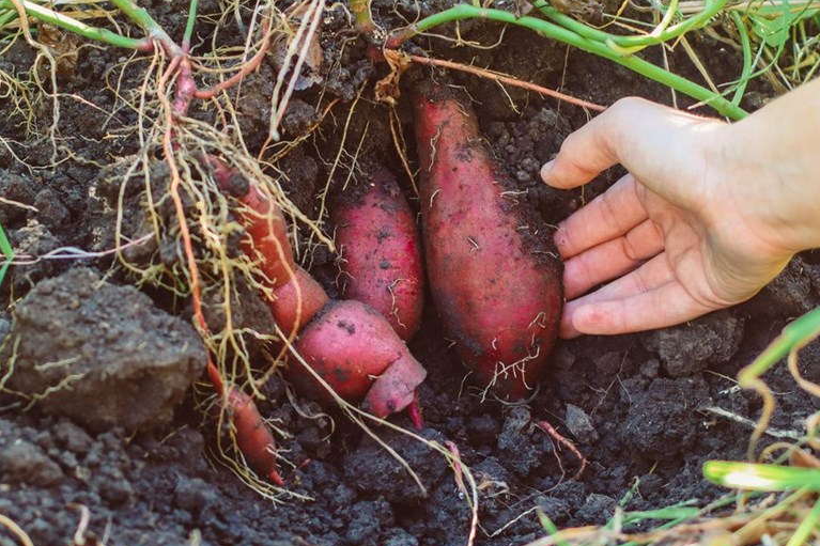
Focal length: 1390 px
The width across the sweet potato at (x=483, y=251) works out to 5.1 cm.
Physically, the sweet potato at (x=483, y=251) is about 13.5 cm in length.
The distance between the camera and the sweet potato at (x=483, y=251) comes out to 57.2 cm.
